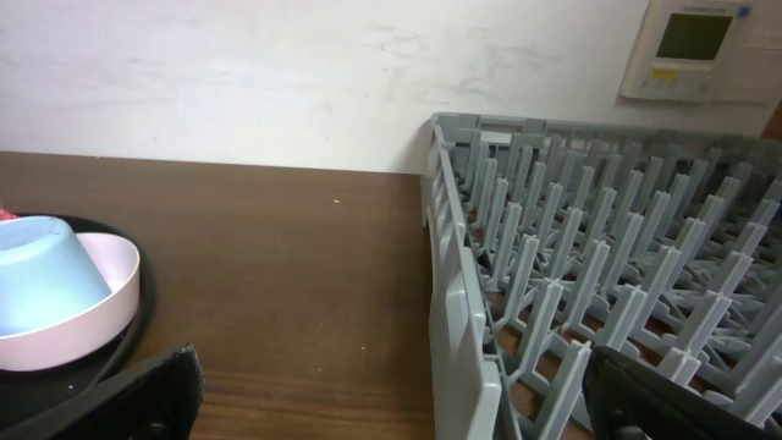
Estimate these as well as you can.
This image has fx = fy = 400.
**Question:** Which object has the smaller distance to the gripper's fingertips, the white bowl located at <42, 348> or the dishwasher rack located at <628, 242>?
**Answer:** white bowl

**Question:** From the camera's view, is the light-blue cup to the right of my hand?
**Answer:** no

